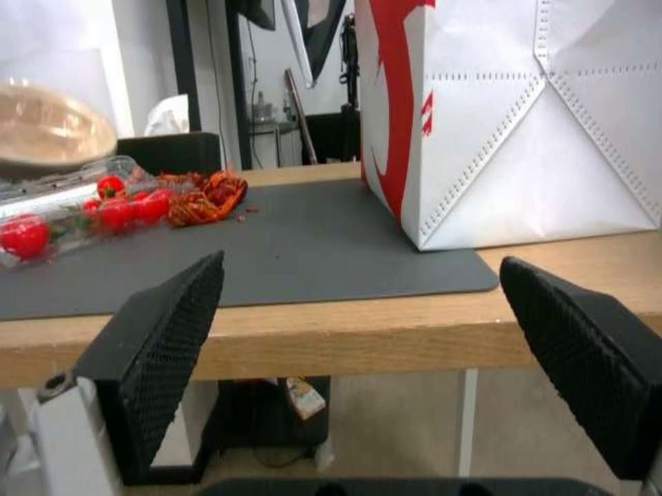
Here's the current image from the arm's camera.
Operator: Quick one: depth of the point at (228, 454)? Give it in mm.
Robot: 1175
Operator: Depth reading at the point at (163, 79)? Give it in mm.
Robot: 976
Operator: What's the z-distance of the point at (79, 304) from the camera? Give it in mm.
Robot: 235
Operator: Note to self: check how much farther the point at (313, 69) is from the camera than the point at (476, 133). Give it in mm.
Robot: 1114
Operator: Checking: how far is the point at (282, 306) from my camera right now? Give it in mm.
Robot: 205
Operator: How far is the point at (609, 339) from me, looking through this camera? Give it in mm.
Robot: 76
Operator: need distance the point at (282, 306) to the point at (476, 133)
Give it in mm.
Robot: 170
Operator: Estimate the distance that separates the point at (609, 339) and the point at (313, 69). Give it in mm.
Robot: 1409
